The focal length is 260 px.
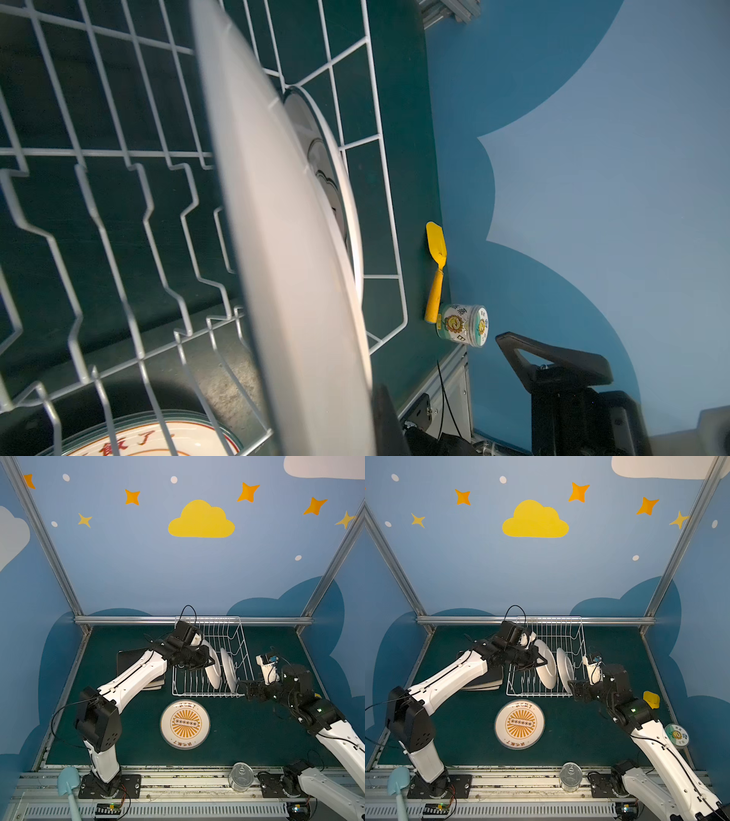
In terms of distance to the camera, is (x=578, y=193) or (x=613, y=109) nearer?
(x=613, y=109)

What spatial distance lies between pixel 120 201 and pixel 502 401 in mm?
844

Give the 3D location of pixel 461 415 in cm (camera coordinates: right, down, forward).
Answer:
(27.9, 40.8, 69.6)

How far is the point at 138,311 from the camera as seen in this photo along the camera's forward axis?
21.2 centimetres

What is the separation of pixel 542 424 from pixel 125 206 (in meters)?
0.387

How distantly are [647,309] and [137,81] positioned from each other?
75.7 centimetres

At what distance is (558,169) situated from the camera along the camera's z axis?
0.483 m

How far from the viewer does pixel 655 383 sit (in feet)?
1.522

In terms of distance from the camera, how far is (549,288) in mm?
541

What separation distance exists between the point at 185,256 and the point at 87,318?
2.96 inches

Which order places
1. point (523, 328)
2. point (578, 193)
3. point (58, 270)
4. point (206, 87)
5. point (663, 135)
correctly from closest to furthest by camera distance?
point (206, 87), point (58, 270), point (663, 135), point (578, 193), point (523, 328)

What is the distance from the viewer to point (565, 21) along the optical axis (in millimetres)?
430

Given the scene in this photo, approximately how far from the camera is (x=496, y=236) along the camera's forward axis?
0.586 m

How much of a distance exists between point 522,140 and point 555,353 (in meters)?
0.458

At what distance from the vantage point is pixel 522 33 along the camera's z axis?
469mm

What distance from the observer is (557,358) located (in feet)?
0.639

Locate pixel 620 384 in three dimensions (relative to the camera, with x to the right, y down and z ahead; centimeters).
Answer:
(51.5, 23.7, 50.0)

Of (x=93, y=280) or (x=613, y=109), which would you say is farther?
(x=613, y=109)

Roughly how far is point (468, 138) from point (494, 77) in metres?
0.112

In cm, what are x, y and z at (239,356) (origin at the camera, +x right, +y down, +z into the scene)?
(-12.8, 10.2, 27.4)

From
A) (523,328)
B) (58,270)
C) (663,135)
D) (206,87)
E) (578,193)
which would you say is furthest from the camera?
(523,328)

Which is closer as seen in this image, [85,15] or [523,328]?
[85,15]

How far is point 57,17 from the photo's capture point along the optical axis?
17.2cm
